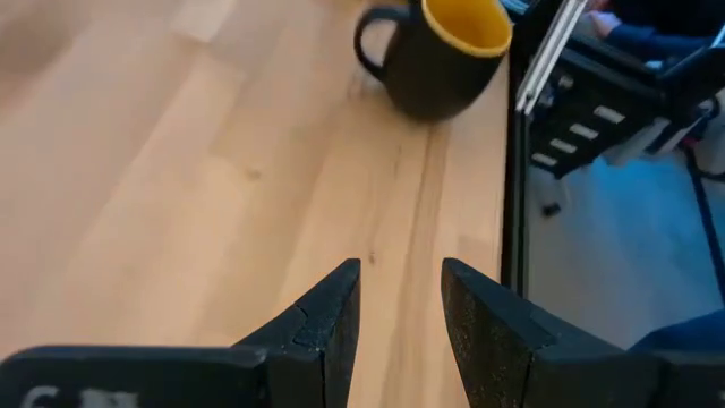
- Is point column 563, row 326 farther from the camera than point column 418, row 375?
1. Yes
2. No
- 2. No
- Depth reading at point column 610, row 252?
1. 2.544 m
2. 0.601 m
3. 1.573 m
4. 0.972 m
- 3. 1.573 m
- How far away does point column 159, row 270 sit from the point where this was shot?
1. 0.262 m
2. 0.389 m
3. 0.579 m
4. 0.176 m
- 1. 0.262 m
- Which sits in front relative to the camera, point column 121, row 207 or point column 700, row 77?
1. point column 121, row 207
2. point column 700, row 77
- 1. point column 121, row 207
